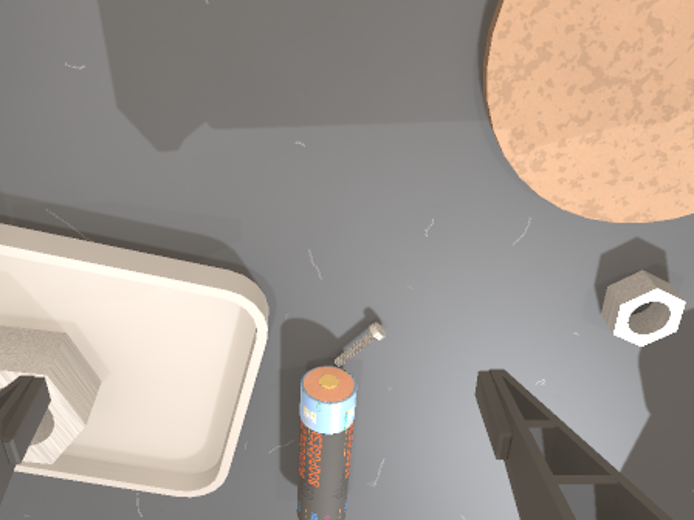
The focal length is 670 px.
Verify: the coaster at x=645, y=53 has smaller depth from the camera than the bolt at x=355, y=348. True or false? true
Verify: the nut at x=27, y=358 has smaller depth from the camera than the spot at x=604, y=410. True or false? true
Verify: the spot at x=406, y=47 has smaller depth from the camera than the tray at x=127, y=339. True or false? true
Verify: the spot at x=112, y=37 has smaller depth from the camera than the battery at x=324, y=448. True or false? true
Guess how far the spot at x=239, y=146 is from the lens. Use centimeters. 18.3
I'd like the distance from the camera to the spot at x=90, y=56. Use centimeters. 16.7
